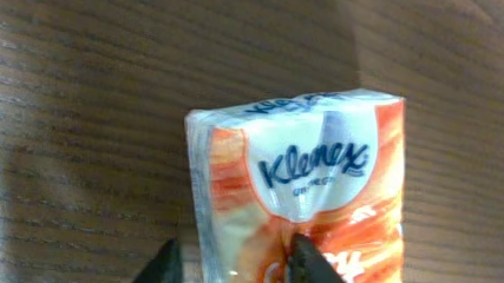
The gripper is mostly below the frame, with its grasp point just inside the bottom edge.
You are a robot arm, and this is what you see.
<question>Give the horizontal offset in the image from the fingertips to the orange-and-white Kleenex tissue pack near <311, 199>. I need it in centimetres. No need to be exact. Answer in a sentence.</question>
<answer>The arm's lateral step to align the jaws with the orange-and-white Kleenex tissue pack near <311, 199> is 2 centimetres right.</answer>
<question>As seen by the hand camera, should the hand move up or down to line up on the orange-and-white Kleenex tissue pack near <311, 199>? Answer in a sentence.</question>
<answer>To be aimed dead at the orange-and-white Kleenex tissue pack near <311, 199>, I should move in my camera view up.</answer>
